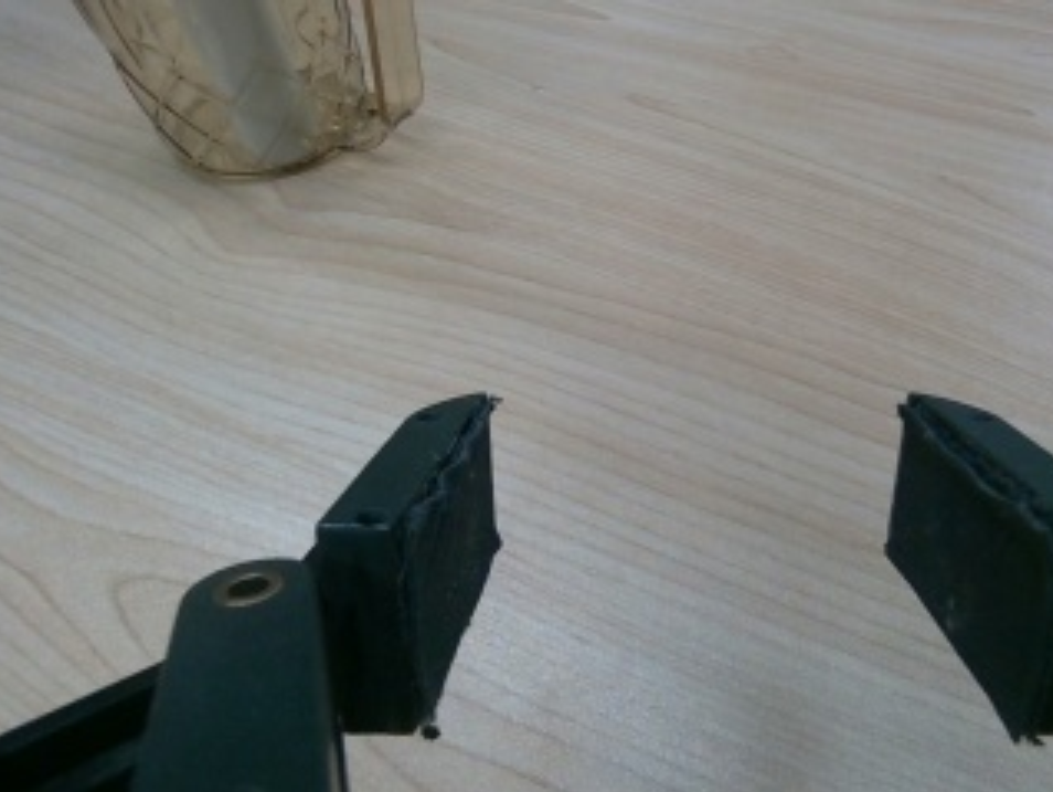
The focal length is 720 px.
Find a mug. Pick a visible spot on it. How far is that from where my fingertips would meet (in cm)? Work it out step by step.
Where the fingertips would meet: pixel (691, 439), depth ≈ 11.2 cm
Mug: pixel (246, 84), depth ≈ 21.5 cm
Ahead = object depth − fingertip depth = 21.5 − 11.2 = 10.3 cm
Right of the fingertips ≈ -12.5 cm
Down from the fingertips ≈ -10.0 cm
Straight-line distance = √(ahead² + right² + down²) = √(10.3² + (-12.5)² + (-10.0)²) = 19.0 cm
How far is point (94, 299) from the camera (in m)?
0.204
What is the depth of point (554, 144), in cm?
25.3
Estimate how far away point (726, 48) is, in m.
0.296
